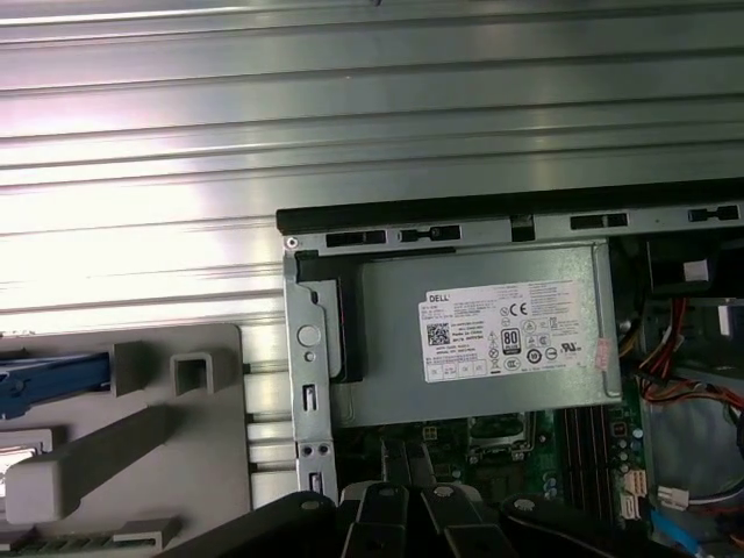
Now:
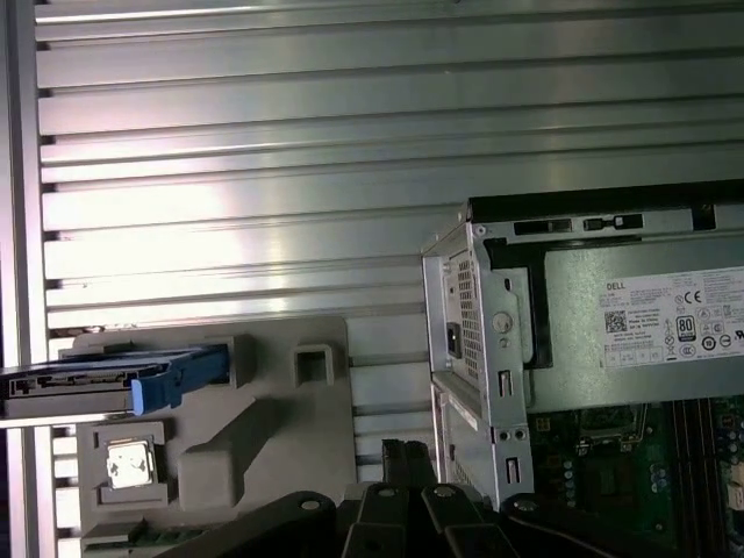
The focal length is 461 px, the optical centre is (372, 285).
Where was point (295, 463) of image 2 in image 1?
[188, 470]
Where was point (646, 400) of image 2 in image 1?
[469, 414]
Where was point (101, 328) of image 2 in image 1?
out of view
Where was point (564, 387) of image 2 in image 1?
[384, 401]
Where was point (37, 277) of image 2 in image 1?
out of view
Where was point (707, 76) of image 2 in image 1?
[609, 81]
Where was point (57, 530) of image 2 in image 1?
out of view
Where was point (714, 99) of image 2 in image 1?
[616, 104]
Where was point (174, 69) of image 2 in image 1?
[72, 75]
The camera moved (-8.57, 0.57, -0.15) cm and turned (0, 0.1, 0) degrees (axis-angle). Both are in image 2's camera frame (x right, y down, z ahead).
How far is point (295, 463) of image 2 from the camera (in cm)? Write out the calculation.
In image 1: (188, 470)
Lens distortion: small
Without the rotation = (188, 470) rotated by (0, -0.1, 0) degrees = (187, 470)
Parallax in x = 187 - 295 = -108 px
Pixels from centre = 187 - 372 = -185 px
Depth = (focal length * move right - pixels from centre * move ahead) / parallax = (461 * (-8.57) - (-185) * (-0.15)) / (-108) = (-3950.77 - 27.75) / (-108) = -3978.52 / (-108) = 36.8 cm
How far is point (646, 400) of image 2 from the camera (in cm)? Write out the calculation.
In image 1: (469, 414)
Lens distortion: small
Without the rotation = (469, 414) rotated by (0, -0.1, 0) degrees = (468, 414)
Parallax in x = 468 - 646 = -178 px
Pixels from centre = 468 - 372 = 96 px
Depth = (focal length * move right - pixels from centre * move ahead) / parallax = (461 * (-8.57) - 96 * (-0.15)) / (-178) = (-3950.77 - (-14.4)) / (-178) = -3936.37 / (-178) = 22.1 cm
